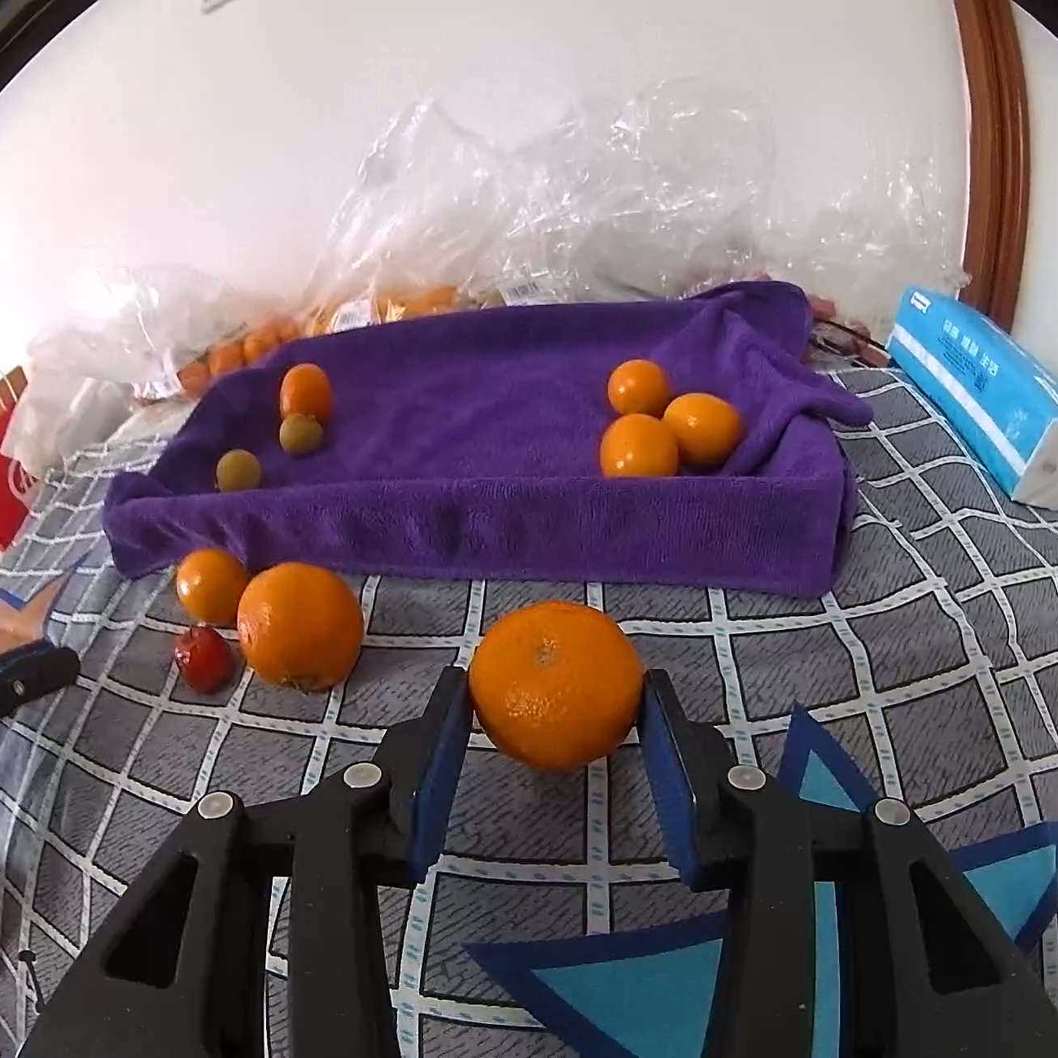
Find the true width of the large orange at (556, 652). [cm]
About 3.9 cm
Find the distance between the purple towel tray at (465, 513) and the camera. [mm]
About 167 mm
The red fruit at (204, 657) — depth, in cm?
About 14.6 cm
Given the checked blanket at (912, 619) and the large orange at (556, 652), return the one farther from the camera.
The checked blanket
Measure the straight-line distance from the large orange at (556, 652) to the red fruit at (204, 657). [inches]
About 5.2 in
